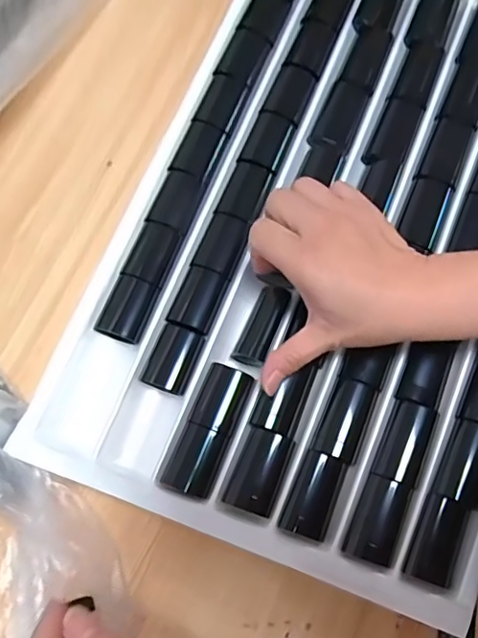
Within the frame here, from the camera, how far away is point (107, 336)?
0.437 m

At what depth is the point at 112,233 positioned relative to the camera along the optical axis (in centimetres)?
47.3

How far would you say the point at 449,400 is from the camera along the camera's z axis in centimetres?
37.3

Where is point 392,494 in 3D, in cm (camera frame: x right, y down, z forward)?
(10.6, 12.2, 35.7)

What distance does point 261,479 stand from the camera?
37.2 cm

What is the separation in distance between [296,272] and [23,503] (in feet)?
0.778

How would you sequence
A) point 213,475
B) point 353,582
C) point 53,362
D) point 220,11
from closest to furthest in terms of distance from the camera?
point 353,582, point 213,475, point 53,362, point 220,11

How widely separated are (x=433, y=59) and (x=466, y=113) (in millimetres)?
54

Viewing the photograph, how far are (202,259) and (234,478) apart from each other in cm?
16.6

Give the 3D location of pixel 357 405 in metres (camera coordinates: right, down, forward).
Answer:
(0.086, 0.063, 0.381)

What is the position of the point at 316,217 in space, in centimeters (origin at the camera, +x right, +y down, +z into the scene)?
(5.2, -6.3, 36.5)

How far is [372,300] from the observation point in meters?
0.342

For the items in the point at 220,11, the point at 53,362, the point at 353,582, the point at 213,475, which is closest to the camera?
the point at 353,582

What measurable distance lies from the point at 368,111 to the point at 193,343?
9.29 inches

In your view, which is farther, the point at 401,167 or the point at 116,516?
the point at 401,167

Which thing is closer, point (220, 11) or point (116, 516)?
point (116, 516)

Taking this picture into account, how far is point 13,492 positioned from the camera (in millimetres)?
379

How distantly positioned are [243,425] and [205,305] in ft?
0.316

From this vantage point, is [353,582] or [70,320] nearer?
[353,582]

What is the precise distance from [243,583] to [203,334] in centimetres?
18.2

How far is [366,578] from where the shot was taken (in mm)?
336

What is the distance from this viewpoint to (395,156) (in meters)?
0.446

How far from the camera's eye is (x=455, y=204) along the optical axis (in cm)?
43.2
